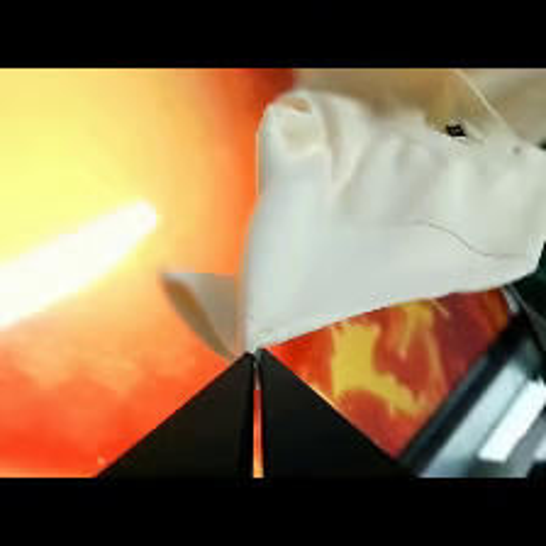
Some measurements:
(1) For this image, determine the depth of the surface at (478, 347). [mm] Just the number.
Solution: 844
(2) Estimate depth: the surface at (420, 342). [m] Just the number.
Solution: 0.789
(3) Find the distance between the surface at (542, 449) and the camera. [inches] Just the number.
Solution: 33.0
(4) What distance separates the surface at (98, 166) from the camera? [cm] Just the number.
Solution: 59.9
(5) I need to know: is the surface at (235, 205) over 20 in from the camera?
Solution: Yes
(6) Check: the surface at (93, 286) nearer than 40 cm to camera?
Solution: No
